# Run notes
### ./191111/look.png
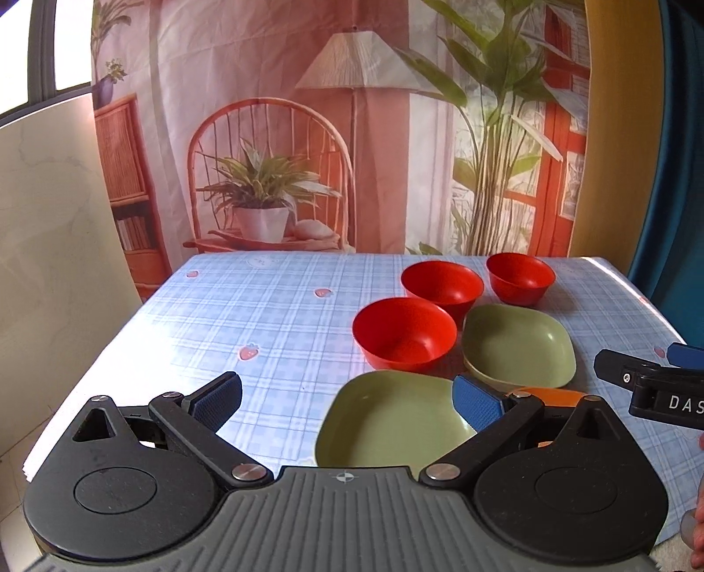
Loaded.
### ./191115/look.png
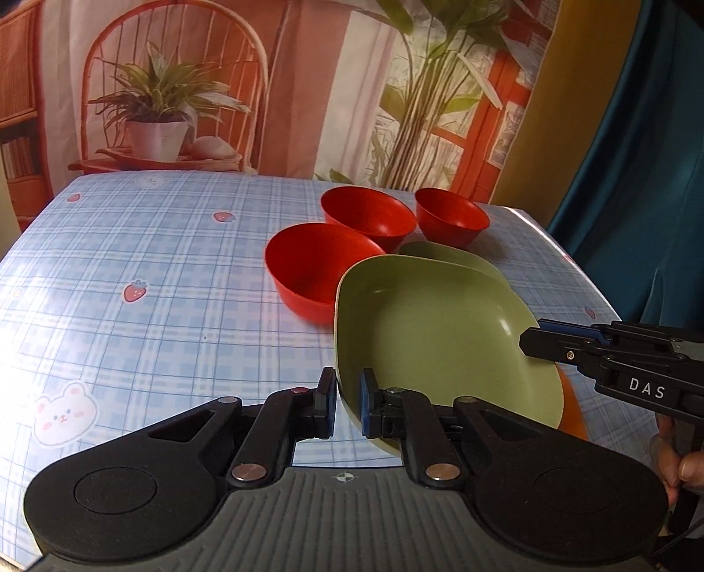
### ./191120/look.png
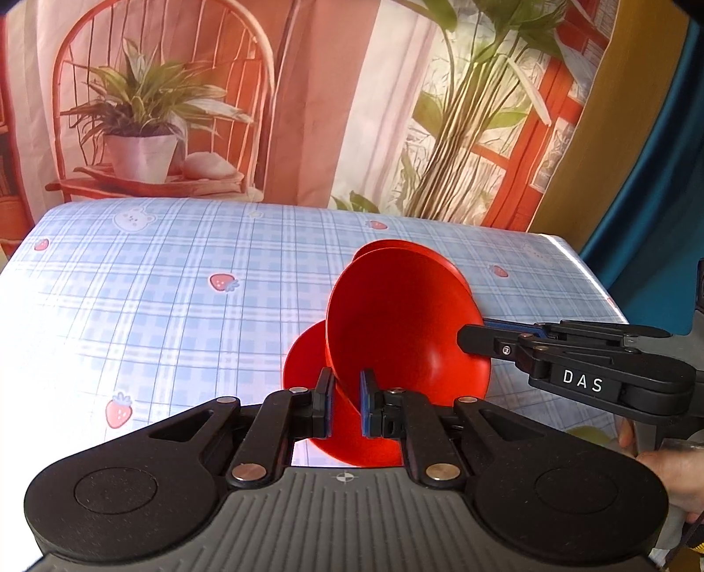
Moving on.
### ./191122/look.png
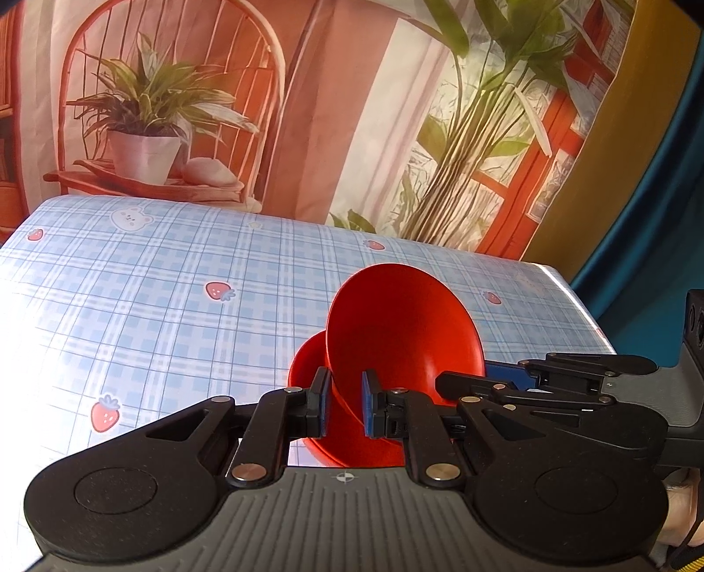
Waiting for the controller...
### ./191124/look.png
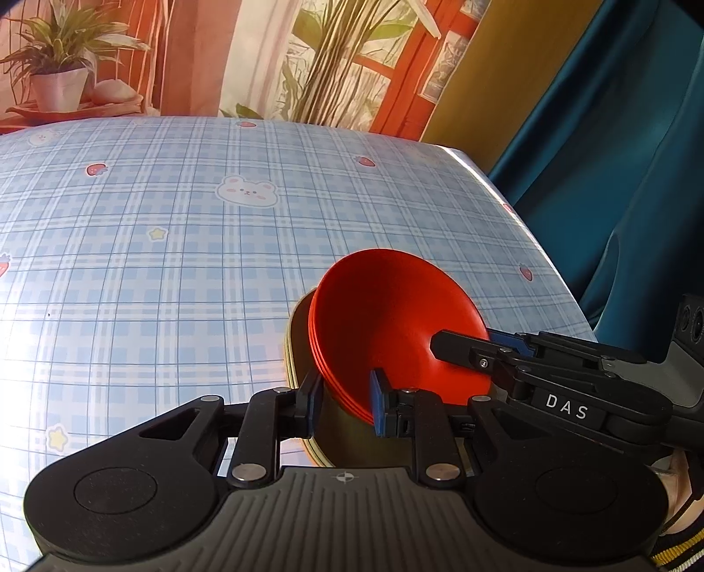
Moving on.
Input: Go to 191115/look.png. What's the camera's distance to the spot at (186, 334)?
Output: 255 millimetres
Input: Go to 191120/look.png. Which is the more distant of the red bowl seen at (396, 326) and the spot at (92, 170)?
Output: The spot at (92, 170)
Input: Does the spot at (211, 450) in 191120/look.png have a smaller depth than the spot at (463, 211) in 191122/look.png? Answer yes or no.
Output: Yes
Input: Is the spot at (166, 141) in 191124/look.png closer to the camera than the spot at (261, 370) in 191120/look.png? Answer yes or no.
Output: No
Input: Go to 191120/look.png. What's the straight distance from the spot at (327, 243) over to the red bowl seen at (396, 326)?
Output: 182 millimetres
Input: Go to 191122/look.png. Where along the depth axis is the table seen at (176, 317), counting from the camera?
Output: 249 millimetres
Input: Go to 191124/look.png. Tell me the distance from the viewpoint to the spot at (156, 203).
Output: 257 millimetres
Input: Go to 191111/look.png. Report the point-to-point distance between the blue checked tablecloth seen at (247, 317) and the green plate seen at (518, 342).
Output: 376 millimetres
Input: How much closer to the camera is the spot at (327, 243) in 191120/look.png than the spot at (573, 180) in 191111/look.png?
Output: 158 millimetres
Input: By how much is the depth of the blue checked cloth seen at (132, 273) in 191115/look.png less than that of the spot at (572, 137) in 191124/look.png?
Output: 155 millimetres
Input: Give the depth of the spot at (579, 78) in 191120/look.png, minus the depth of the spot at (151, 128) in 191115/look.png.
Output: -133 millimetres
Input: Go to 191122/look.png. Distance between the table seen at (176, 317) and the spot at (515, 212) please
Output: 534 millimetres
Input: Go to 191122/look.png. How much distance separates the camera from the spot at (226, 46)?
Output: 318 millimetres
